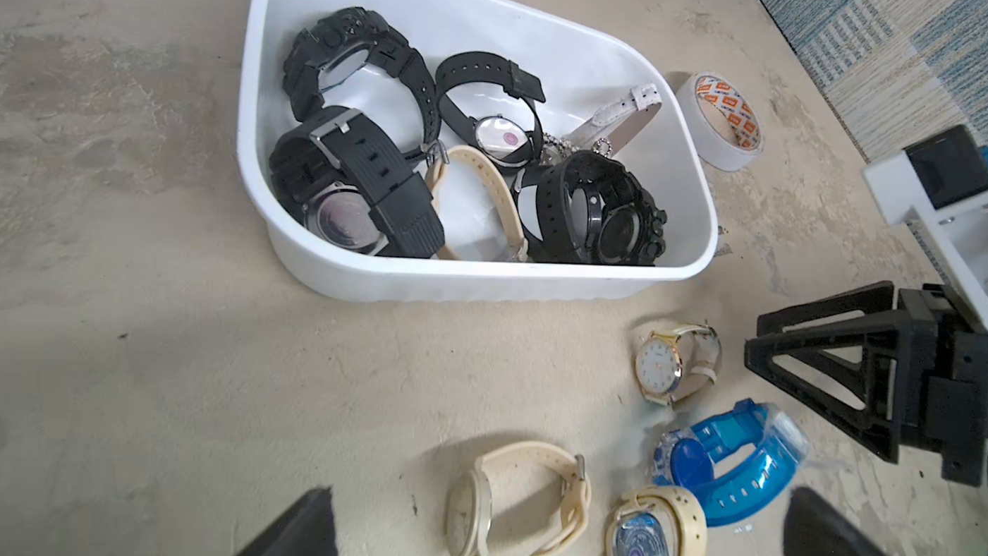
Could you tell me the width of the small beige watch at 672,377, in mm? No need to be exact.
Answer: 40
